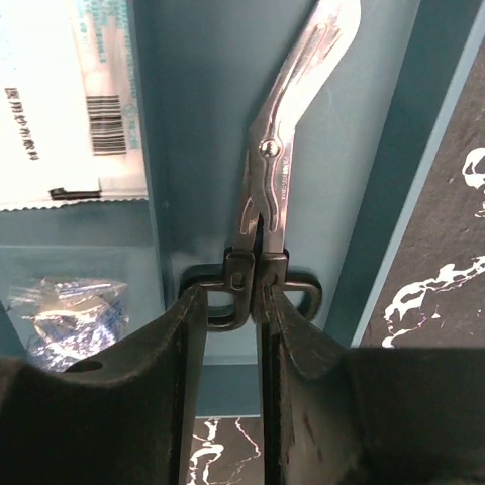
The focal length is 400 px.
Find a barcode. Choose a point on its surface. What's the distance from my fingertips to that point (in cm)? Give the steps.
Where the fingertips would meet: pixel (231, 291), depth ≈ 14.9 cm
Barcode: pixel (105, 115), depth ≈ 11.5 cm
Forward = object depth − fingertip depth = 11.5 − 14.9 = -3.4 cm
Right of the fingertips ≈ -3.5 cm
Down from the fingertips ≈ -5.5 cm
Total distance = √(forward² + right² + down²) = √((-3.4)² + (-3.5)² + (-5.5)²) = 7.4 cm
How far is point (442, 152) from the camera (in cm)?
13.9
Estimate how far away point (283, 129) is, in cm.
12.2
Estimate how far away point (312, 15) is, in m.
0.104
